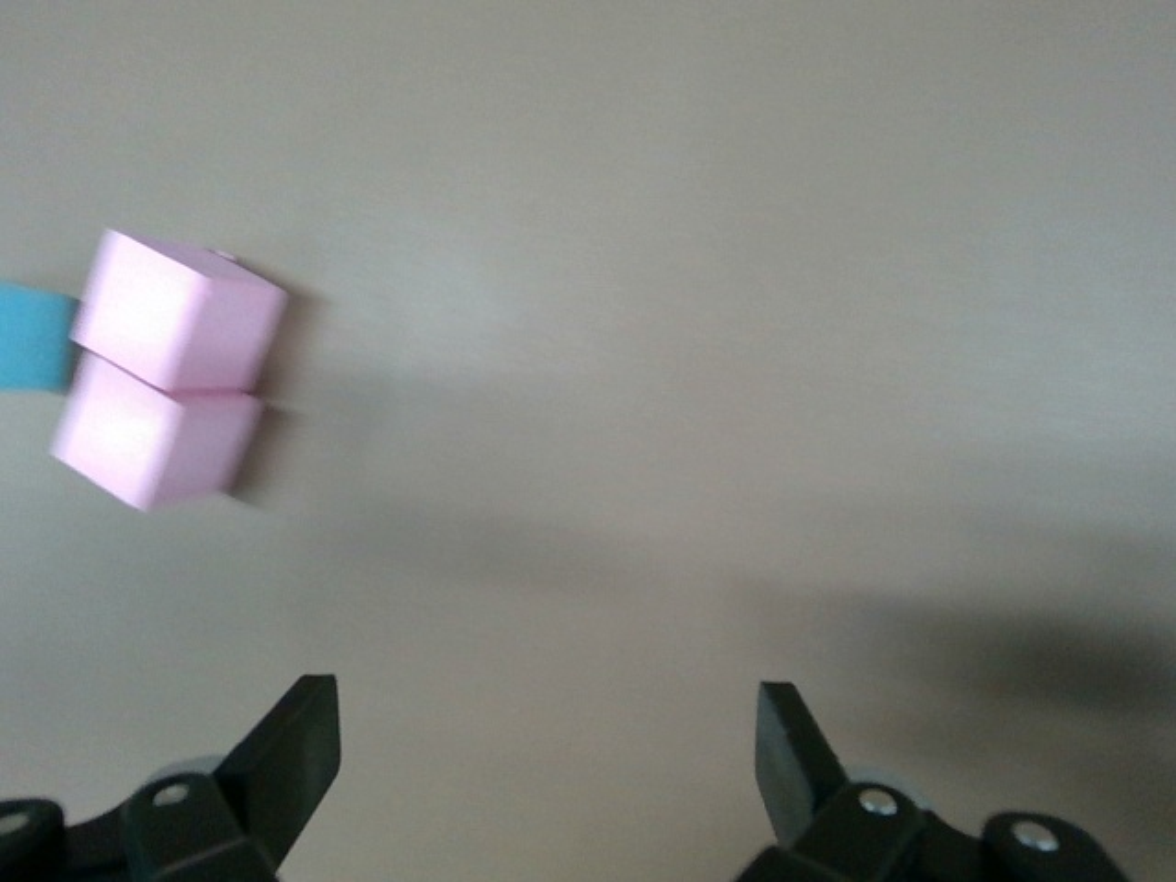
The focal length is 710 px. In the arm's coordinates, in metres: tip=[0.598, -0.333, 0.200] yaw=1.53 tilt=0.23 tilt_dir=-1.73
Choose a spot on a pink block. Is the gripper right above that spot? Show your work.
Pink block: at (180, 316)
Where the gripper would land: (665, 544)
Gap right in the image ≈ -0.233 m
Gap up in the image ≈ 0.120 m
Image right, in the arm's axes = (cos(yaw), sin(yaw)) = (cos(1.53), sin(1.53)) = (0.041, 0.999)
Image up, in the arm's axes = (-sin(yaw), cos(yaw)) = (-0.999, 0.041)
Move = gap right × image right + gap up × image up = -0.233 × (0.041, 0.999) + 0.120 × (-0.999, 0.041) = (-0.129, -0.228) m
Goal = tip + move = (0.598, -0.333) + (-0.129, -0.228) = (0.469, -0.561) m
Distance to move = √((-0.129)² + (-0.228)²) = 0.262 m
Lined up (within 0.02 m)? 0.262 ≥ 0.02, so no
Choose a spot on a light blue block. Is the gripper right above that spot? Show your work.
Light blue block: at (33, 316)
Where the gripper would land: (665, 544)
Gap right in the image ≈ -0.378 m
Gap up in the image ≈ 0.131 m
Image right, in the arm's axes = (cos(yaw), sin(yaw)) = (cos(1.53), sin(1.53)) = (0.041, 0.999)
Image up, in the arm's axes = (-sin(yaw), cos(yaw)) = (-0.999, 0.041)
Move = gap right × image right + gap up × image up = -0.378 × (0.041, 0.999) + 0.131 × (-0.999, 0.041) = (-0.146, -0.372) m
Goal = tip + move = (0.598, -0.333) + (-0.146, -0.372) = (0.452, -0.705) m
Distance to move = √((-0.146)² + (-0.372)²) = 0.400 m
Lined up (within 0.02 m)? 0.400 ≥ 0.02, so no
